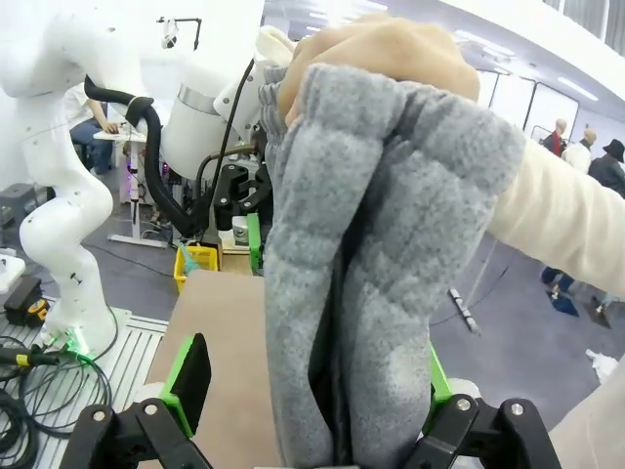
Operator: Depth order question: does the surface at (267, 403) come after the surface at (169, 267) going away from the camera?
Robot: No.
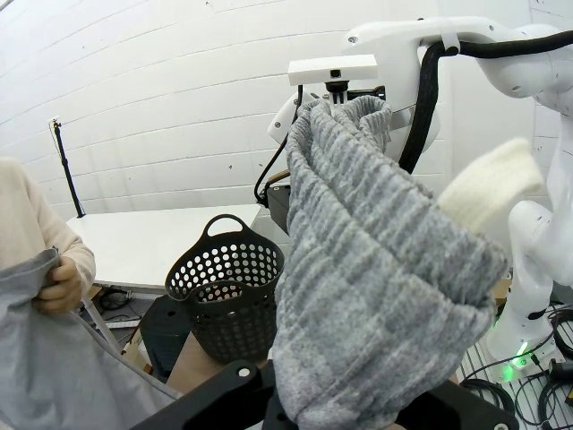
Operator: Depth order question: does the surface at (77, 152) come after the surface at (525, 120) going away from the camera?
Robot: Yes.
